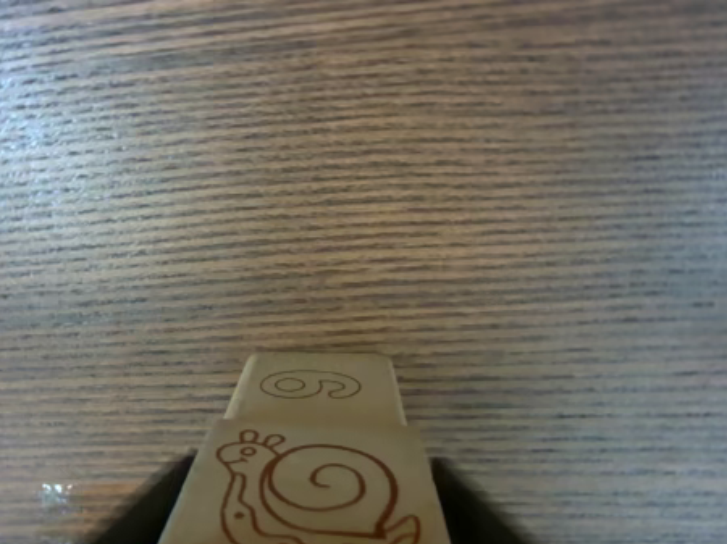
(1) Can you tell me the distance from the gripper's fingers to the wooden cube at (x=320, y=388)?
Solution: 1.8 cm
